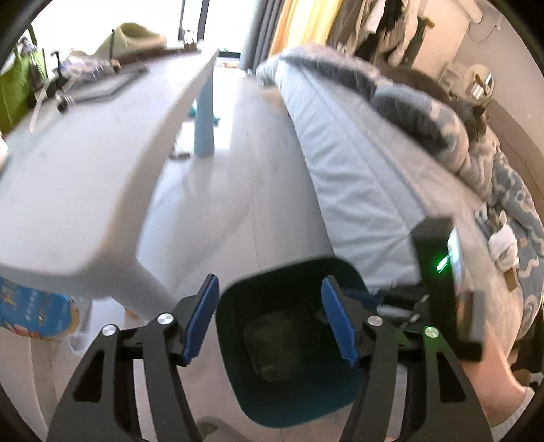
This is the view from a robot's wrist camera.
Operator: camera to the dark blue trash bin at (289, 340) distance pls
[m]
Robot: It's 0.459 m away.
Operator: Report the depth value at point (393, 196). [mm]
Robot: Estimated at 291 mm.
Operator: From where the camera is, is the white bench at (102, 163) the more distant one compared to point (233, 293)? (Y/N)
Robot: N.
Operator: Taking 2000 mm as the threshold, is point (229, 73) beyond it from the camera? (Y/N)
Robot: N.
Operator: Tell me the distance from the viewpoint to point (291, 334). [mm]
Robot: It's 468 mm away.
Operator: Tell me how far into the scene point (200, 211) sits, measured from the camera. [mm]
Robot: The depth is 647 mm.
